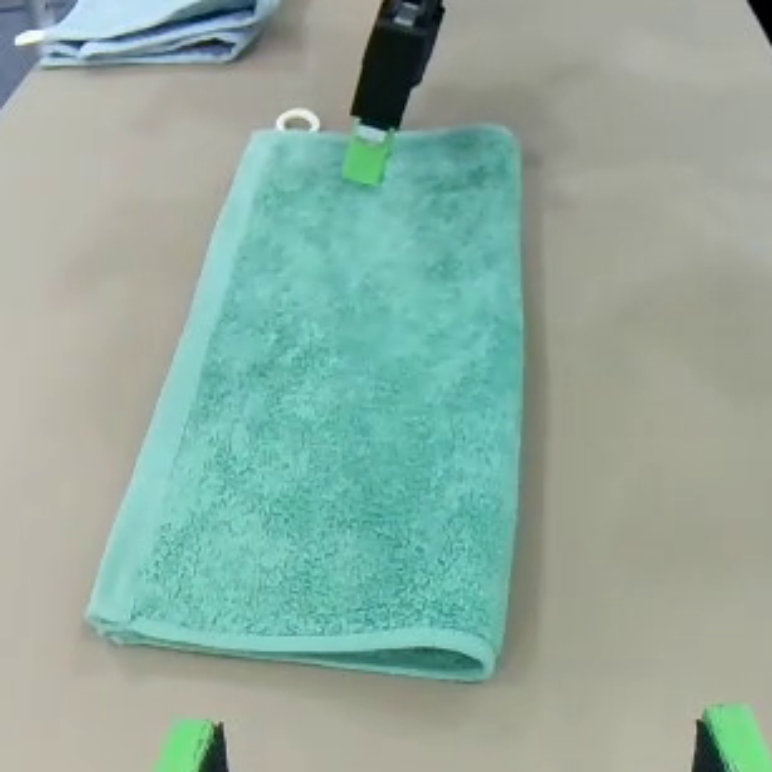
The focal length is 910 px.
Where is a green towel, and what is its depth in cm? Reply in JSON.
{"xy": [320, 514], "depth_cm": 38.4}
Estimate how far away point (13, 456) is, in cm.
39.3
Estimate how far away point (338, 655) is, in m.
0.35
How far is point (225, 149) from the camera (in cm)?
53.8
